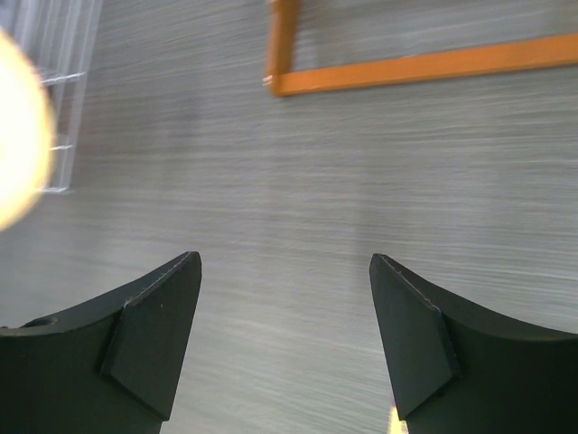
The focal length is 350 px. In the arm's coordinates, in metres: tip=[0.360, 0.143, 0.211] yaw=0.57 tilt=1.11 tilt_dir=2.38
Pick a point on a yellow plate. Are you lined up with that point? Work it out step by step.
Yellow plate: pixel (27, 127)
Spot straight below the gripper: (378, 272)
Gap right in the picture ≈ -0.230 m
Gap up in the picture ≈ 0.108 m
Picture right, in the arm's axes = (cos(yaw), sin(yaw)) = (cos(0.57), sin(0.57)) = (0.842, 0.540)
Picture up, in the arm's axes = (-sin(yaw), cos(yaw)) = (-0.540, 0.842)
Move = gap right × picture right + gap up × picture up = -0.230 × (0.842, 0.540) + 0.108 × (-0.540, 0.842) = (-0.252, -0.033) m
New position = tip + move = (0.360, 0.143) + (-0.252, -0.033) = (0.108, 0.110) m
Length of the move = √((-0.252)² + (-0.033)²) = 0.254 m
Lined up (within 0.02 m)? 0.254 ≥ 0.02, so no
